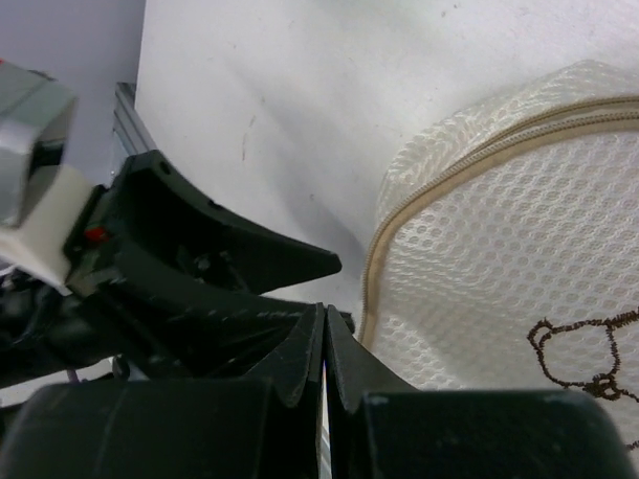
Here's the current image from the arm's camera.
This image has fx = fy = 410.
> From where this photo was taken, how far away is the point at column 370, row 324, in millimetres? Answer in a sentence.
The distance from the camera to the point at column 370, row 324 is 187 millimetres.
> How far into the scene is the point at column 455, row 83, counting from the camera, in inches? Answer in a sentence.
From the lens, the point at column 455, row 83 is about 8.0 inches away.
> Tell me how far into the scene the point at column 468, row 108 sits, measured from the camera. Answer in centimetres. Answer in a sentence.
From the lens, the point at column 468, row 108 is about 19.8 centimetres away.
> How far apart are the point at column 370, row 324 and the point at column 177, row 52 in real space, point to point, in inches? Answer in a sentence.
From the point at column 370, row 324 to the point at column 177, row 52 it is 15.1 inches.
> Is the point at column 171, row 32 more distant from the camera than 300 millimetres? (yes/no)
yes
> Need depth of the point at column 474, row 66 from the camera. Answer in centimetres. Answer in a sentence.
The depth of the point at column 474, row 66 is 19.5 centimetres.
